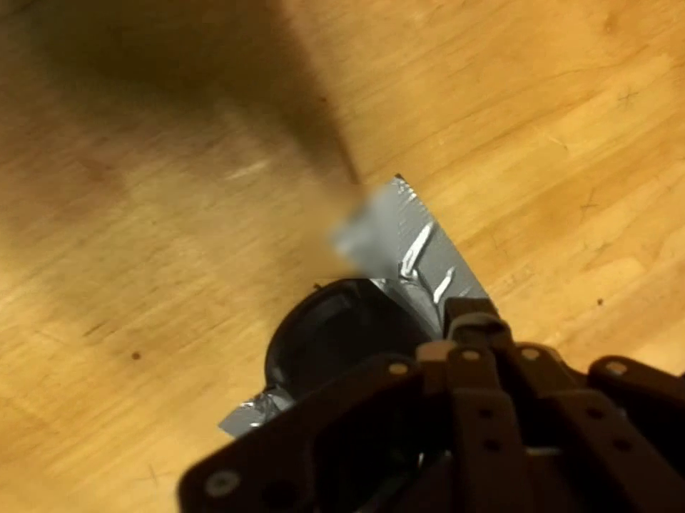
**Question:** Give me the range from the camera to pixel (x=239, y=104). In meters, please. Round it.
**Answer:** Pixel (x=239, y=104) sits about 0.22 m away.

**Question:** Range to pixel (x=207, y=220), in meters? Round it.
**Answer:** It's 0.23 m away.

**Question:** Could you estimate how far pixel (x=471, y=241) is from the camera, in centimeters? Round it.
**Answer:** Somewhere near 29 cm.

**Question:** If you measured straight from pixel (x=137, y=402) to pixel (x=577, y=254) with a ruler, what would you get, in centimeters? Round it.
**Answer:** Around 26 cm.

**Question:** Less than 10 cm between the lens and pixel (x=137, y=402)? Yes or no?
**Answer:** No.

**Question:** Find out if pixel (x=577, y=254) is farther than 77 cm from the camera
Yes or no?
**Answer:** No.

